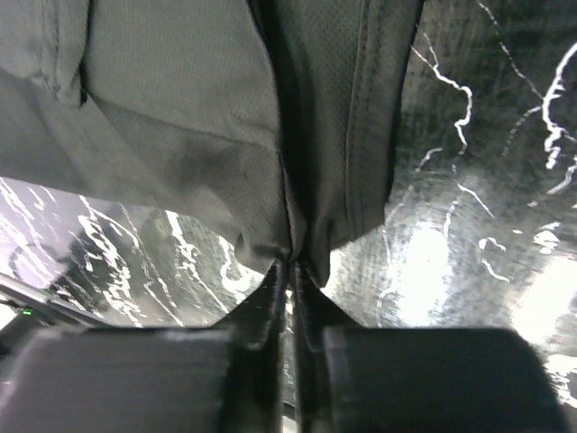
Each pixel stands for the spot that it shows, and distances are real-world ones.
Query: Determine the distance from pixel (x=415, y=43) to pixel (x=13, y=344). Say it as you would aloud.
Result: sixty-four centimetres
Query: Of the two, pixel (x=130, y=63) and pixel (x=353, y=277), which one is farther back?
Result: pixel (x=353, y=277)
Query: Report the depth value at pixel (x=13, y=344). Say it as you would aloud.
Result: fifty centimetres
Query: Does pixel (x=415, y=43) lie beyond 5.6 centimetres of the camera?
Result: yes
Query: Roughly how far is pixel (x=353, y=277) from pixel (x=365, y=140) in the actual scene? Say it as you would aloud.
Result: eight centimetres
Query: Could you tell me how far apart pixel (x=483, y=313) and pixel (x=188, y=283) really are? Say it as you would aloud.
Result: twenty centimetres
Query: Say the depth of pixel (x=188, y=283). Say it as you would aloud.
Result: twenty-six centimetres
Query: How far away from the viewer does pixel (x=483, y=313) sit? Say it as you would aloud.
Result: fifteen centimetres
